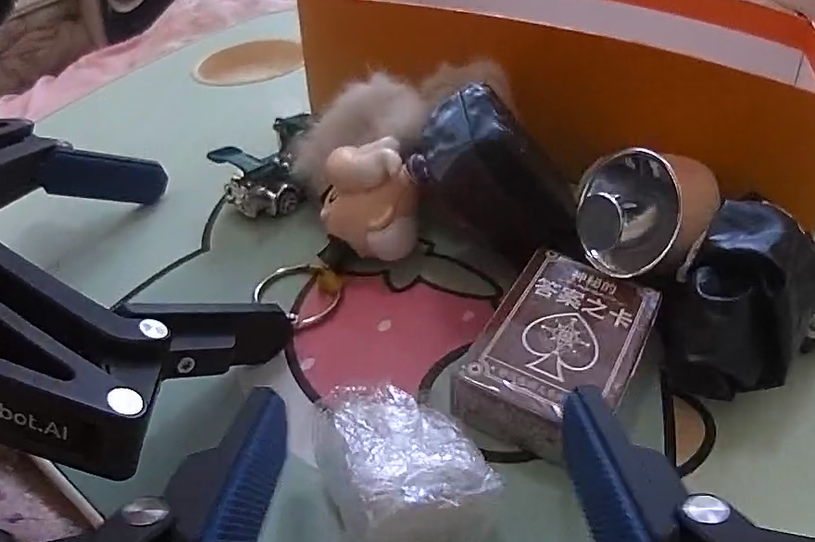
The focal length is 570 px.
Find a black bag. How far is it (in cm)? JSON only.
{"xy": [472, 162], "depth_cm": 15.1}
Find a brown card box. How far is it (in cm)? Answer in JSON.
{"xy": [565, 329], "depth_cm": 14.2}
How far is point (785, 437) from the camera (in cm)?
13.7
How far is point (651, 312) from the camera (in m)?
0.14
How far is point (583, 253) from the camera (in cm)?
16.2
